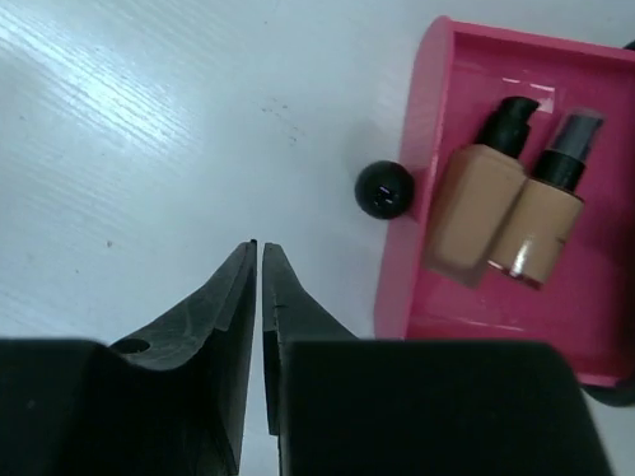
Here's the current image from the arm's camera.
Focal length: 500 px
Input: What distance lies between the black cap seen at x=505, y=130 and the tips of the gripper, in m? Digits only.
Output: 0.165
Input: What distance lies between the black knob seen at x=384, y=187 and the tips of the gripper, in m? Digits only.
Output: 0.116
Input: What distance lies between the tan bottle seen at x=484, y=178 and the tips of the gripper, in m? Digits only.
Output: 0.147
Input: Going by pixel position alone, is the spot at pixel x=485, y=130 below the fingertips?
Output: no
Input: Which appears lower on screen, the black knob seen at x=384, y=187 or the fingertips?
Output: the fingertips
